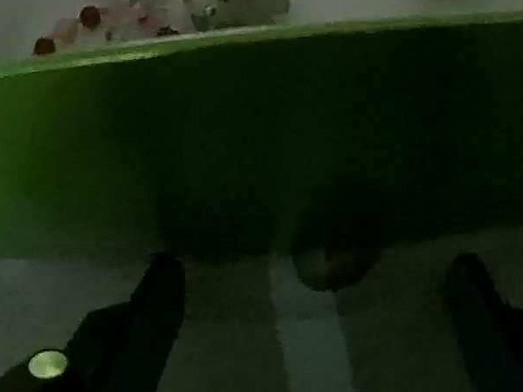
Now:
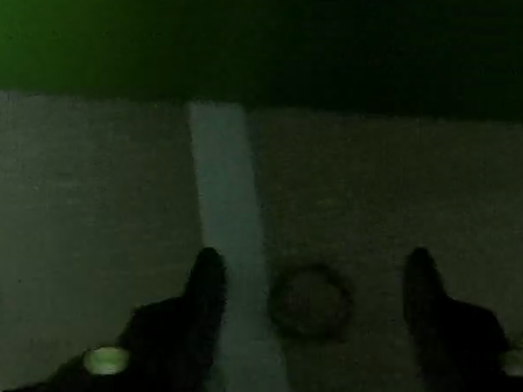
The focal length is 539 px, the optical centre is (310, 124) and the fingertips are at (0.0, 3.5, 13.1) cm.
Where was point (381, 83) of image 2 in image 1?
[471, 182]
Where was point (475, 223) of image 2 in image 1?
out of view
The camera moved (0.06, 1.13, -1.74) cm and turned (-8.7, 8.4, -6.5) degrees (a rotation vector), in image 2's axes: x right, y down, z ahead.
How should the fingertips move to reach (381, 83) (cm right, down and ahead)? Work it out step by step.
Match in image 1: (471, 182)
Lens distortion: too large to triangulate
Depth by eye ≈ 14.3 cm
Right of the camera = (x - centre x) × depth / focal length = (381 - 310) × 14.3 / 539 = 1.9 cm
Down from the camera = (y - centre y) × depth / focal length = (83 - 124) × 14.3 / 539 = -1.1 cm
From the fingertips = (right, down, depth) - fingertips = (1.9, -1.1, 14.3) - (0.0, 3.5, 13.1) = (1.9, -4.6, 1.2) cm
Is that point where the fingertips would close? no
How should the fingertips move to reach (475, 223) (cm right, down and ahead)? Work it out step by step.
Match in image 1: out of view, so can't triangulate
Depth by eye ≈ 14.6 cm
Right of the camera ≈ 4.7 cm
Down from the camera ≈ 2.8 cm
From the fingertips = (right, down, depth) - fingertips = (4.7, 2.8, 14.6) - (0.0, 3.5, 13.1) = (4.7, -0.7, 1.5) cm
Is that point where the fingertips would close? no
